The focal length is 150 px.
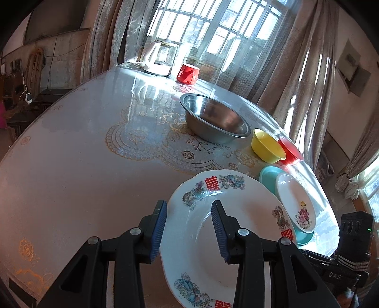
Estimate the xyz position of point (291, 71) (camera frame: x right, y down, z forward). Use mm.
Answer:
(796, -729, 726)

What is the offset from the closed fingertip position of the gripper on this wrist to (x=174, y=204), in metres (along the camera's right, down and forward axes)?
(-0.013, 0.003, 0.004)

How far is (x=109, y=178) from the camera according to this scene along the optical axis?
6.60 inches

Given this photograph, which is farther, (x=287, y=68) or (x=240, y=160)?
(x=287, y=68)

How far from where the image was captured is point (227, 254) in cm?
6.7

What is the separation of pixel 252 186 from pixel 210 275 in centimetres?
14.0

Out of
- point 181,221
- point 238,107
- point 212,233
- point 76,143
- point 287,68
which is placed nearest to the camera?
point 181,221

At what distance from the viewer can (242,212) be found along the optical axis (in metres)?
0.191

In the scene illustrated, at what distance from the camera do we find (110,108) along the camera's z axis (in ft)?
0.882

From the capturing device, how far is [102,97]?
29.4cm

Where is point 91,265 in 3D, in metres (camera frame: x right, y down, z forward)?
(-0.047, 0.048, 0.046)

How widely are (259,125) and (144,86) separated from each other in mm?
466

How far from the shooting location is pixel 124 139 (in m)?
0.223

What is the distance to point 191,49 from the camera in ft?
2.809

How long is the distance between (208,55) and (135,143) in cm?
104.4

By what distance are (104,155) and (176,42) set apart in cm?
105.0

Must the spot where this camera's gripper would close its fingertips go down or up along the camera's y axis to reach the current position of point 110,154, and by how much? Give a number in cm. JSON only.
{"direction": "up", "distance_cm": 5.2}

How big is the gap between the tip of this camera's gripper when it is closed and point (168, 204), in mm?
18

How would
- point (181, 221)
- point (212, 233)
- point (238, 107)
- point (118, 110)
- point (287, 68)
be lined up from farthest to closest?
point (287, 68) > point (238, 107) > point (118, 110) > point (212, 233) > point (181, 221)

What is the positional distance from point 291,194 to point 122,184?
345 mm

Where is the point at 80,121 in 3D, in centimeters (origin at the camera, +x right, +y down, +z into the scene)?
(-20.7, -8.6, 21.5)

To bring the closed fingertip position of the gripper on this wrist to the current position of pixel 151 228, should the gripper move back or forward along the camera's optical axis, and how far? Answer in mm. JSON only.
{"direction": "back", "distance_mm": 49}

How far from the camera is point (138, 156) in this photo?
210 mm

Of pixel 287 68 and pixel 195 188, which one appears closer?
pixel 195 188

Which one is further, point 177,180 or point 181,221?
point 177,180

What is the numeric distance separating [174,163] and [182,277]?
163mm

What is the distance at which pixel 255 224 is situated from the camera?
0.185 metres
